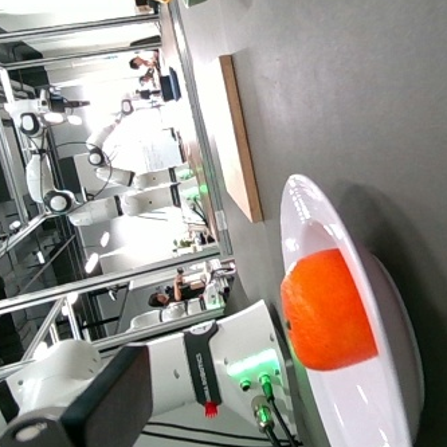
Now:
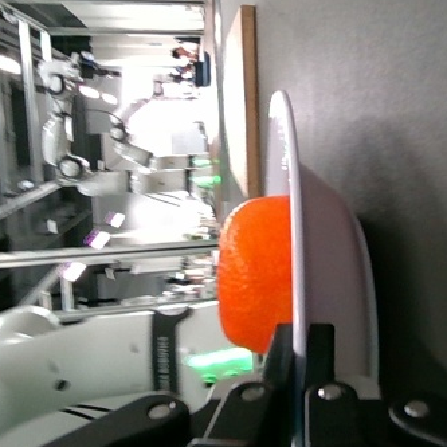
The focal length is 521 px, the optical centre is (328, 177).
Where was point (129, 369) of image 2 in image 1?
[177, 388]
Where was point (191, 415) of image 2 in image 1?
on the gripper
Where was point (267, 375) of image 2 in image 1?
on the gripper
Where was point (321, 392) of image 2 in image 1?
on the gripper
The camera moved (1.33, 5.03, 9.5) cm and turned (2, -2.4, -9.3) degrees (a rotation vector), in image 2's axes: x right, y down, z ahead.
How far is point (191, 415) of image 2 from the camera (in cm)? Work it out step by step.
Same point in image 1: it moves with the camera, so can't triangulate
Depth ≈ 11.6 cm
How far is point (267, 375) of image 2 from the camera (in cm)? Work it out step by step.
Same point in image 1: it moves with the camera, so can't triangulate
Depth ≈ 12.9 cm
